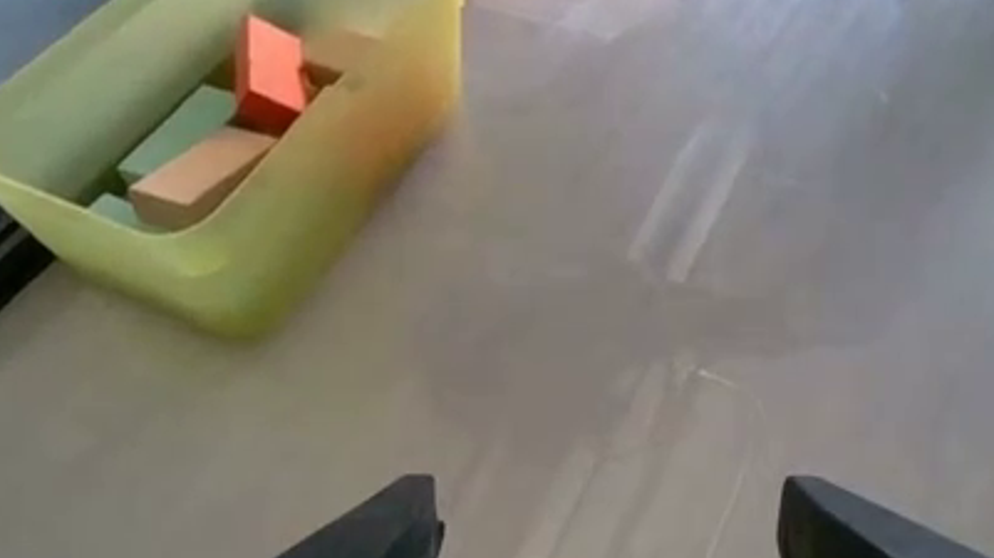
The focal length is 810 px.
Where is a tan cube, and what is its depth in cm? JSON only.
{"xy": [179, 194], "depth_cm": 31.5}
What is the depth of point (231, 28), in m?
0.38
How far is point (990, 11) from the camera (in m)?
0.38
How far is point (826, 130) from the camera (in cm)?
34.9
